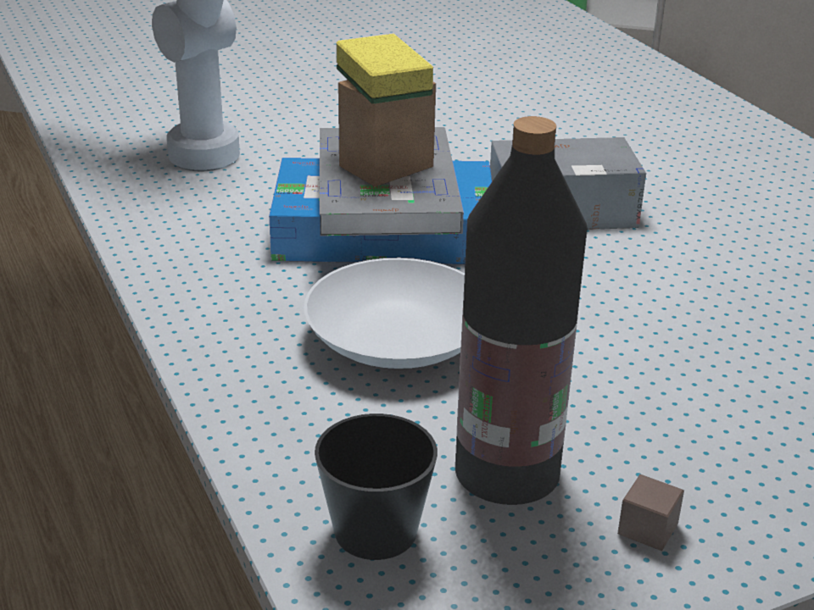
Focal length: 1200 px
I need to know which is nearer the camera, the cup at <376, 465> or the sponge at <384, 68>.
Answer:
The cup.
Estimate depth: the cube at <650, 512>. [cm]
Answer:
90.7 centimeters.
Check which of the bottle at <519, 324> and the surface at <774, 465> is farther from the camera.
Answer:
The surface at <774, 465>.
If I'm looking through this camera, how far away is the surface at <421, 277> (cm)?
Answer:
121.4 centimeters.
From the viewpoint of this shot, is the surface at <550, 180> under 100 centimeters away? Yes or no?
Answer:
Yes.
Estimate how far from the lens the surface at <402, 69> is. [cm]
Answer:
119.6 centimeters.
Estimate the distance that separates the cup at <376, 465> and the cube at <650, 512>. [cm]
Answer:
21.5 centimeters.
